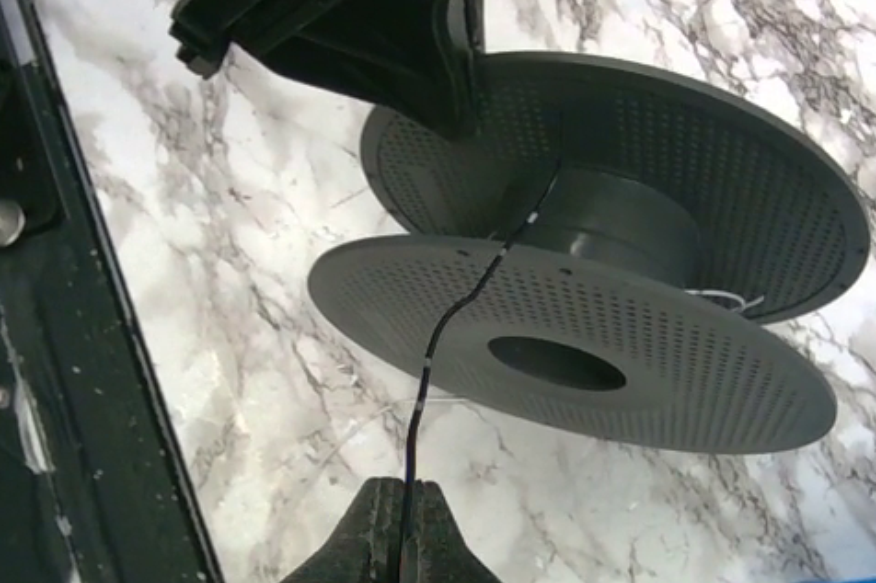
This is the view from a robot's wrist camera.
[request] Where in the image can you see the spool?
[reply] (x=610, y=344)
